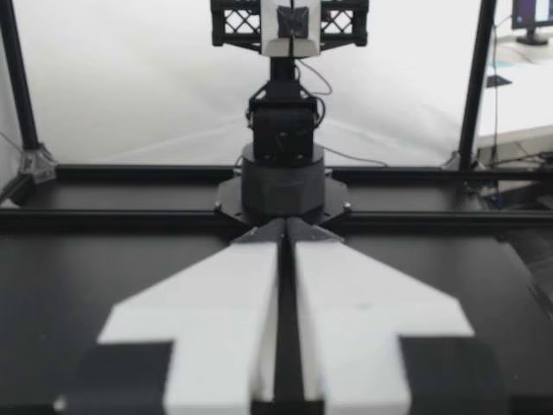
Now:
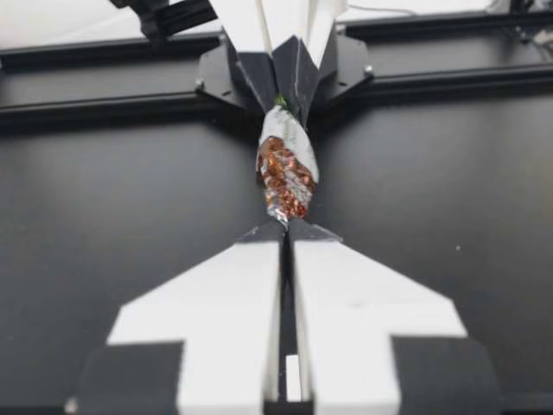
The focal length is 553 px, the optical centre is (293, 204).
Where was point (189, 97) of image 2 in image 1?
[208, 214]
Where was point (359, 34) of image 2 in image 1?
[342, 177]
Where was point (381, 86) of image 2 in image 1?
[357, 219]
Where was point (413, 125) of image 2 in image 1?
[379, 250]
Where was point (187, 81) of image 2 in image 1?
[207, 203]
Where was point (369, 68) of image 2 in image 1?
[348, 204]
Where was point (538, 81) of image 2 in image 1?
[476, 224]
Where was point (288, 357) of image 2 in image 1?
hidden
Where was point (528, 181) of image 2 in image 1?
[460, 297]
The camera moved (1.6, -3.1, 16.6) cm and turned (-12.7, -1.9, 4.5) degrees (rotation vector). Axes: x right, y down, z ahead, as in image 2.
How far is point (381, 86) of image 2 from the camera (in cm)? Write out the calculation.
In image 1: (357, 219)
Lens distortion: small
With the camera's turn undone = (357, 219) rotated by (12.7, 1.9, -4.5) degrees = (373, 89)
Disparity in x = 373 - 381 = -8 px, too small to triangulate
Estimated depth ~ 60.6 cm
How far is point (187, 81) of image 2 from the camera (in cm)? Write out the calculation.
In image 1: (207, 203)
Lens distortion: small
With the camera's turn undone = (207, 203) rotated by (12.7, 1.9, -4.5) degrees = (219, 85)
Disparity in x = 219 - 187 = 32 px
Pixels from centre = 219 - 293 = -74 px
Depth = (focal length * move right - pixels from centre * move ahead) / disparity = (553 * 1.6 - (-74) * 16.6) / 32 = (884.8 - (-1228.4)) / 32 = 2113.2 / 32 = 66.0 cm
